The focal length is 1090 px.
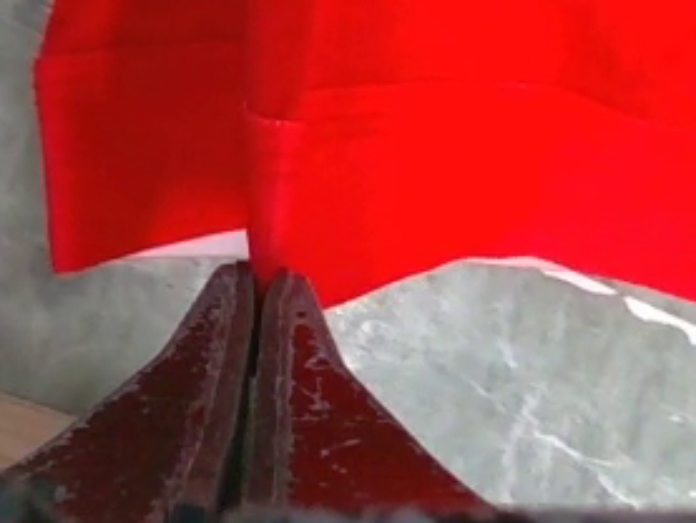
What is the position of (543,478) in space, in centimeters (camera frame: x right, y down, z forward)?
(4.1, 4.5, 23.3)

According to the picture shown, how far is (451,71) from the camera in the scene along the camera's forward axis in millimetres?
199

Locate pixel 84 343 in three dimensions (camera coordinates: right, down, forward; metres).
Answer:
(-0.047, 0.014, 0.194)

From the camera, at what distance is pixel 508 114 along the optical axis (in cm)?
20.6

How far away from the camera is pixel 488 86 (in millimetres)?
203

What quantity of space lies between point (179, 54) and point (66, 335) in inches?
2.12

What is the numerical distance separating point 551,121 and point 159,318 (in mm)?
83

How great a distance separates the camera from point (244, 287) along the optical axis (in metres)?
0.132

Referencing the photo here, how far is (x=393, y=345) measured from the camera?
8.40 inches

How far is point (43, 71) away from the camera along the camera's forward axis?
0.580ft

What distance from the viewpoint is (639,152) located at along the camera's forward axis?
0.710 ft

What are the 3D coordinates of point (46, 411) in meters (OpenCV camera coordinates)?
(-0.053, 0.026, 0.192)

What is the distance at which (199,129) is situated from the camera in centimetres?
18.7

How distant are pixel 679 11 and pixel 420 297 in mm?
75

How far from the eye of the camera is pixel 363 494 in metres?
0.078
